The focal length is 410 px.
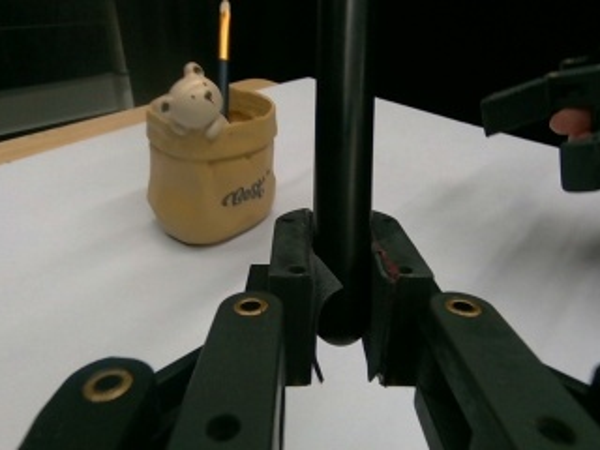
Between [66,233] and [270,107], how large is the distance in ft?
0.51

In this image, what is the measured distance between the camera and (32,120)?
1.49m

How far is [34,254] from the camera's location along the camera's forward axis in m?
0.24

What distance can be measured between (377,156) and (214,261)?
0.20 m

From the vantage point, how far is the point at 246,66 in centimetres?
144.4

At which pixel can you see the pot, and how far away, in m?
(244, 195), 0.248 m

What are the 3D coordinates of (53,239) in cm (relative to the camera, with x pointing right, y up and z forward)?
(-15.6, -0.9, 25.4)

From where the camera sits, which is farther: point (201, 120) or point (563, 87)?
point (563, 87)

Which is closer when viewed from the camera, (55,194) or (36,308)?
(36,308)

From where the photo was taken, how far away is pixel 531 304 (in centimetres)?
23.2

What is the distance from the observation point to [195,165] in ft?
0.74

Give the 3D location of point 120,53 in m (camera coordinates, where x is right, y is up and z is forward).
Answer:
(-0.695, 0.666, 1.559)

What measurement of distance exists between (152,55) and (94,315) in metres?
1.78

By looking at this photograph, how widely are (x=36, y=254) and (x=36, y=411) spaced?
11.1cm

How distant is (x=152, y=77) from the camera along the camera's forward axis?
5.748 feet

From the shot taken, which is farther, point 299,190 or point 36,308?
point 299,190

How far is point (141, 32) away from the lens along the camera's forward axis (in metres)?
1.63

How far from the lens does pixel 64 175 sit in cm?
32.0
